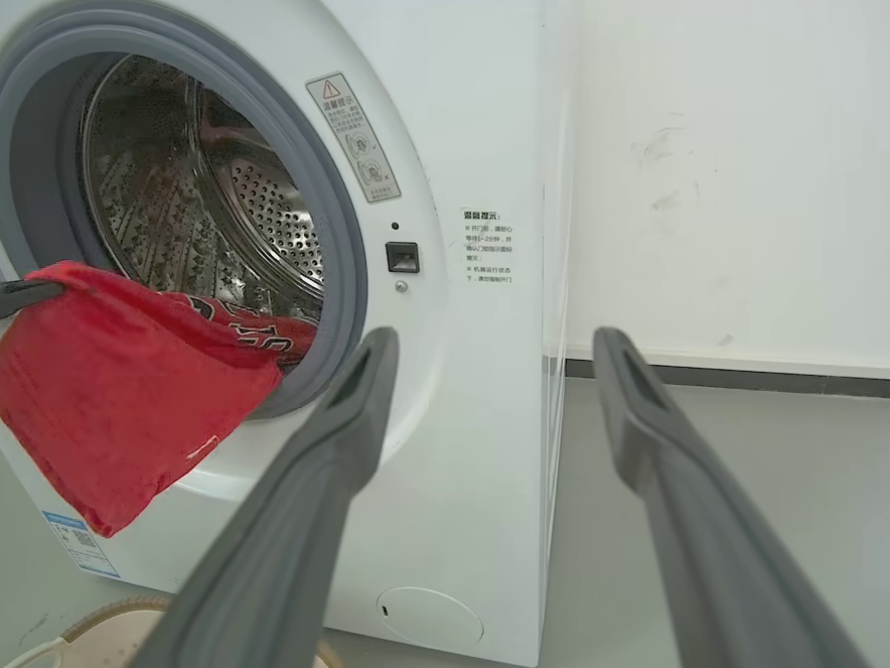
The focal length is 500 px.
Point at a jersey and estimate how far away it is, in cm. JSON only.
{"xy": [119, 400], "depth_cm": 30.4}
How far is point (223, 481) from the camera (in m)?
0.486
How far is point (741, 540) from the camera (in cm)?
6.4
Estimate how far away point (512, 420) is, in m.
0.364
